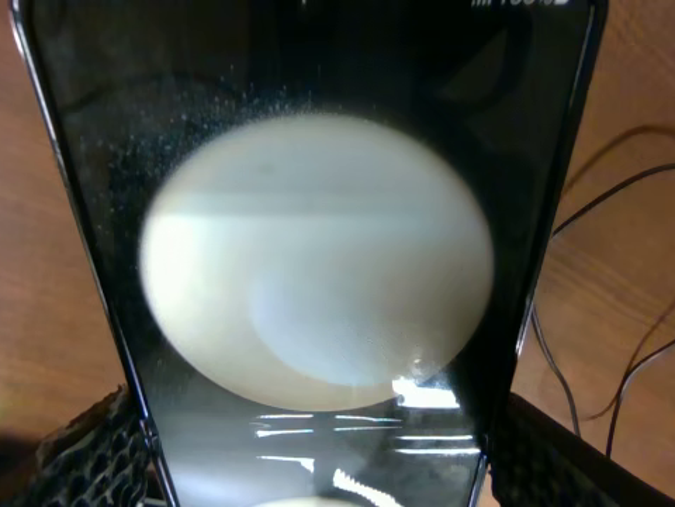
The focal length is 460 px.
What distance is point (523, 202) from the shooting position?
0.071 m

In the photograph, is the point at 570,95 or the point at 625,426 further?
the point at 625,426

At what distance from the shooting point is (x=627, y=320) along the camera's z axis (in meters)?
0.443

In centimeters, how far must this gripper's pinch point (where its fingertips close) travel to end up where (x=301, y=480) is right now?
1.6

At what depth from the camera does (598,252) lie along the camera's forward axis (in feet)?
1.307

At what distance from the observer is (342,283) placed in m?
0.075

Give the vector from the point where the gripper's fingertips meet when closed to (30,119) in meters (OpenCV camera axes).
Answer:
(-0.179, -0.114, 0.169)

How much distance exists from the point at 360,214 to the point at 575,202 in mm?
356

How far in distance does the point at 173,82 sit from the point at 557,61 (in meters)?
0.052

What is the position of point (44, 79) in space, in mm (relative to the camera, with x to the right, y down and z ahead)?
(-40, -24, 60)

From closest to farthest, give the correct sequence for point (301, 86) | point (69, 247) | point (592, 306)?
point (301, 86) < point (69, 247) < point (592, 306)

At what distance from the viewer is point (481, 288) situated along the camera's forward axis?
78 millimetres

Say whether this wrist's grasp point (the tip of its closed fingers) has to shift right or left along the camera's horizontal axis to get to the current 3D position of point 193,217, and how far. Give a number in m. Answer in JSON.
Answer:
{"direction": "left", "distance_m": 0.019}

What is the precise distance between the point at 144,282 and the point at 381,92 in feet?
0.157

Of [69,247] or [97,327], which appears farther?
[97,327]

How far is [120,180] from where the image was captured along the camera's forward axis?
6.7 cm

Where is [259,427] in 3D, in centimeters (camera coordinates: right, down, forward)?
(-1.5, 3.4, 8.9)

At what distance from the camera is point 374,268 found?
0.075 m

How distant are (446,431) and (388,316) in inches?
1.24

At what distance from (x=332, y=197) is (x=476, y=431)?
0.191 feet

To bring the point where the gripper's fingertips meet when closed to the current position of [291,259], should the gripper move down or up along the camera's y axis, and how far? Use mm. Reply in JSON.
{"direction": "up", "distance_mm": 33}

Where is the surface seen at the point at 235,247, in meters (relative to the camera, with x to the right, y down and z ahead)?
(-0.016, -0.001, 0.072)

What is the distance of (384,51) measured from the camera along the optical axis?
61mm

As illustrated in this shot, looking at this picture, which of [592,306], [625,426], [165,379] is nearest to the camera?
[165,379]

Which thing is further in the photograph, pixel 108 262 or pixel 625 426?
pixel 625 426

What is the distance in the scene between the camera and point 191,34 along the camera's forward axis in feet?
0.192
